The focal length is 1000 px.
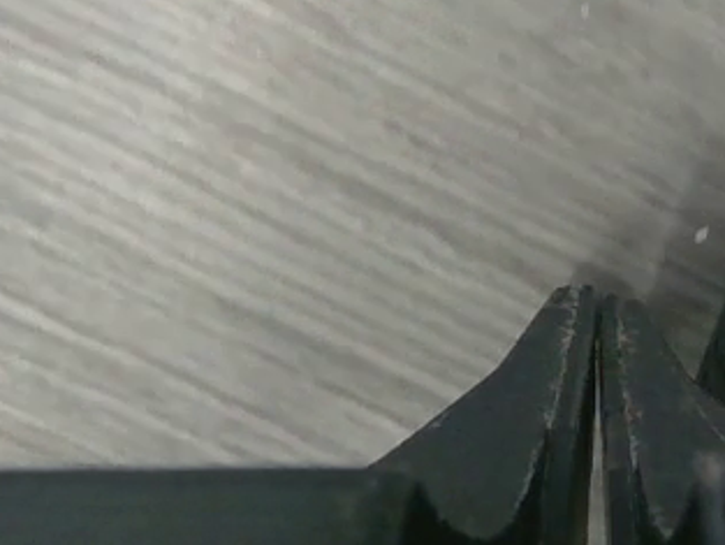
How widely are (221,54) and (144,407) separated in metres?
0.057

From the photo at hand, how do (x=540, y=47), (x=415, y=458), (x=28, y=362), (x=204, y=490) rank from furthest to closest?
(x=28, y=362)
(x=540, y=47)
(x=415, y=458)
(x=204, y=490)

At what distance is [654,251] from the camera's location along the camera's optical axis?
0.143 meters

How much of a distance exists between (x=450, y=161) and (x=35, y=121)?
6.0cm

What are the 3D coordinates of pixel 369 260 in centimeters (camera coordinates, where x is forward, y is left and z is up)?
(15.3, -0.2, 0.2)

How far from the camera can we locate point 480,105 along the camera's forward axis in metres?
0.142

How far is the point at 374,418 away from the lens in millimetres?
161

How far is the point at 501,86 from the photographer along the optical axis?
14.1cm

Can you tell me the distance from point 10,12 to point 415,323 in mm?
72

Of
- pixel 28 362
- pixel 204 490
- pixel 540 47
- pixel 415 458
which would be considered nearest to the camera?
pixel 204 490

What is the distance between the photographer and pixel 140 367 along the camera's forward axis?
0.166 m

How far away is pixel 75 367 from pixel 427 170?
63 millimetres

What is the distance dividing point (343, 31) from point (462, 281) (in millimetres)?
40

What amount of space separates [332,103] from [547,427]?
0.070 metres

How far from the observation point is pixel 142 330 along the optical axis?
164 mm

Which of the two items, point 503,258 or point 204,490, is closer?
point 204,490

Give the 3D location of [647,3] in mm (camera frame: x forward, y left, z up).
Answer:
(132, -39, 37)

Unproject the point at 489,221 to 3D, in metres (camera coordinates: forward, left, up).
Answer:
(0.147, -0.019, 0.007)

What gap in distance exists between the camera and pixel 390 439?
162 mm

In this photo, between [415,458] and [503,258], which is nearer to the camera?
[415,458]

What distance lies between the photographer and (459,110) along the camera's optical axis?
0.143m

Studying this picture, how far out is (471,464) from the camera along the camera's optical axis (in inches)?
3.31
